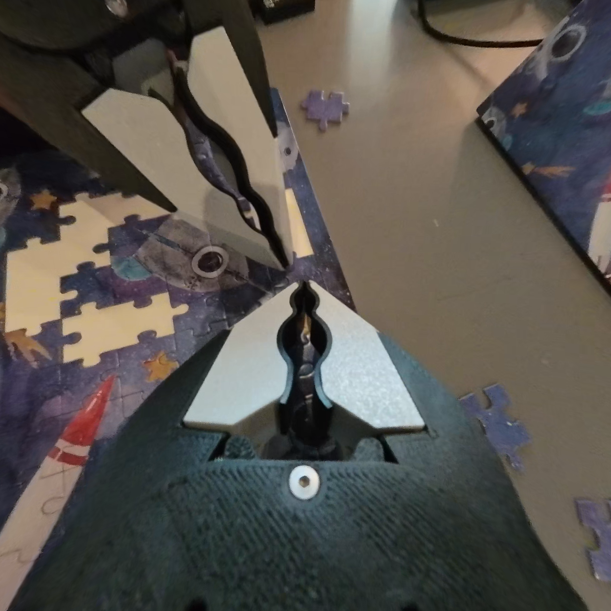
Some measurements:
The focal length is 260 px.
Check whether the distance from the camera to pixel (92, 47) exceeds 8 inches. Format: JSON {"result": false}
Estimate how far from the lens pixel (260, 151) is. I need it in inches. Format: JSON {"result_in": 4.7}
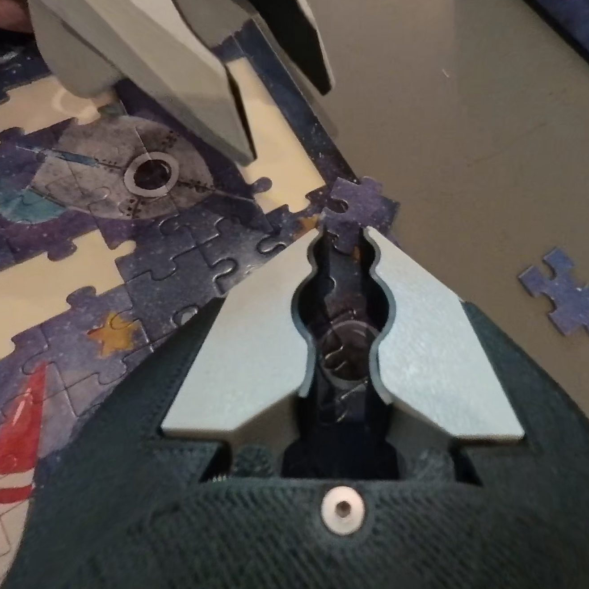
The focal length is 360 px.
Check whether the distance from the camera to pixel (46, 342) exceeds 3.3 inches. Format: JSON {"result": true}
Estimate how far from the lens pixel (493, 391) is. I need it in inches. Format: JSON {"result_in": 2.7}
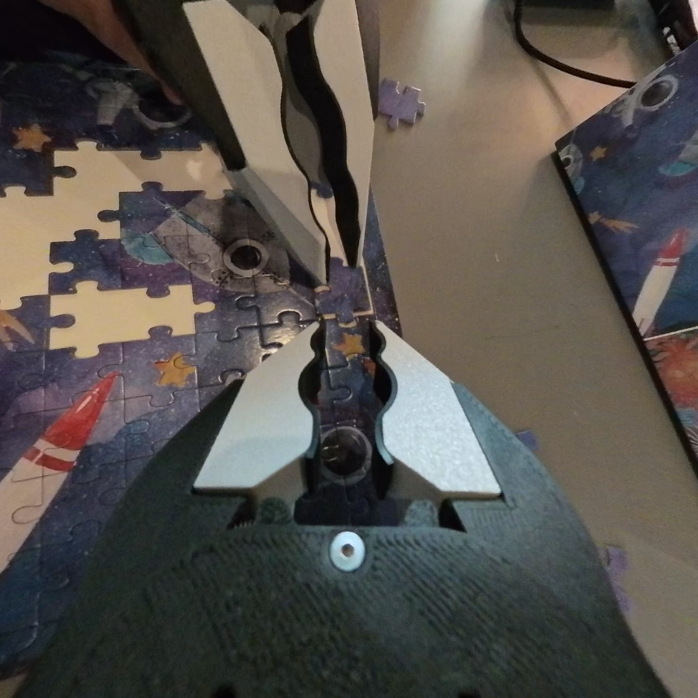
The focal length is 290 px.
Check whether the distance from the camera to pixel (29, 633) exceeds 11 inches. Format: JSON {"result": false}
Estimate how far from the lens pixel (216, 133) is. I need it in inches. Format: JSON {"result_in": 3.8}
